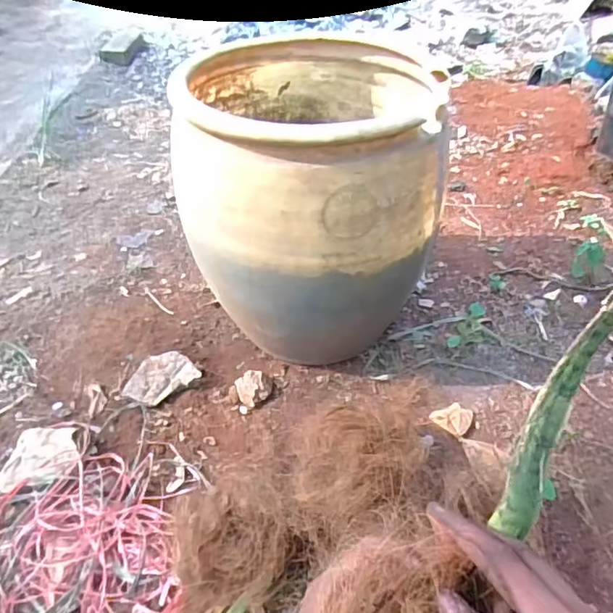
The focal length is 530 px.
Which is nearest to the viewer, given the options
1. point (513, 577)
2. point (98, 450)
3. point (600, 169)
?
point (513, 577)

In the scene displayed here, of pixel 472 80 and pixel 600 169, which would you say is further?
pixel 472 80

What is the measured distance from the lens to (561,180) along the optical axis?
5.043 ft

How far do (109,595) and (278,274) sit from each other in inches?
19.56

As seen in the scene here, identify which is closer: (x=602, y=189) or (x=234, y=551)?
(x=234, y=551)

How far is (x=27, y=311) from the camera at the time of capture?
1.179 metres

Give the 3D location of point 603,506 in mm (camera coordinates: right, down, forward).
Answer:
(456, 308, 822)

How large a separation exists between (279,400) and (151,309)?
0.402 meters

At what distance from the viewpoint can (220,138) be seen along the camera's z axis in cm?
71.5

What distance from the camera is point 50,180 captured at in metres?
1.645

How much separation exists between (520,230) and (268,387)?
81.2 centimetres

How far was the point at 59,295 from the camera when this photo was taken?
1224 millimetres

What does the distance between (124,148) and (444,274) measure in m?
1.224

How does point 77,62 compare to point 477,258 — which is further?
point 77,62

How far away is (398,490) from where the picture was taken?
27.04 inches

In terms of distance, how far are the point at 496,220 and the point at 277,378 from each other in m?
0.780

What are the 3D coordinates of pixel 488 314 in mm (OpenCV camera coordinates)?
(388, 16, 1139)

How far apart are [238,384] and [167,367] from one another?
0.465 ft

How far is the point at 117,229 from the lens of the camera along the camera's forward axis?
1426mm

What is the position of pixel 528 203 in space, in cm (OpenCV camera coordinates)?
(60.8, -28.1, 146.5)

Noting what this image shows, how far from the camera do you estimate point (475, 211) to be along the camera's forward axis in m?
1.440

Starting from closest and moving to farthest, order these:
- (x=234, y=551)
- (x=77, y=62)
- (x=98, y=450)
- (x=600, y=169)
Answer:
(x=234, y=551)
(x=98, y=450)
(x=600, y=169)
(x=77, y=62)

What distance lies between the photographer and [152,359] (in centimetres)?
100.2
